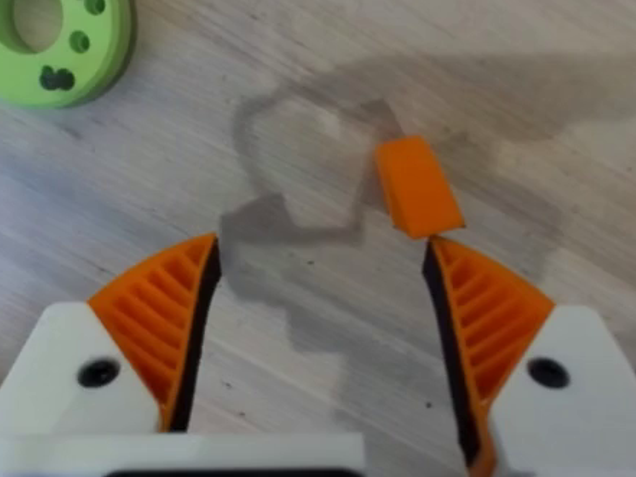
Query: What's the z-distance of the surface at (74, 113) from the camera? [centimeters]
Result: It's about 27.7 centimeters away.
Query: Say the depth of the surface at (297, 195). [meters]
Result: Somewhere near 0.286 meters.
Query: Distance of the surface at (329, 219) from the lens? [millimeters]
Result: 290 millimeters.
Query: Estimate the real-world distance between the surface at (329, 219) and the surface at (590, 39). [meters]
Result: Straight line: 0.158 meters.
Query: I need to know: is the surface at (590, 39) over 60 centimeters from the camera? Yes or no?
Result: no
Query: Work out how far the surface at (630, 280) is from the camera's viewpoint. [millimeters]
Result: Depth: 296 millimeters.
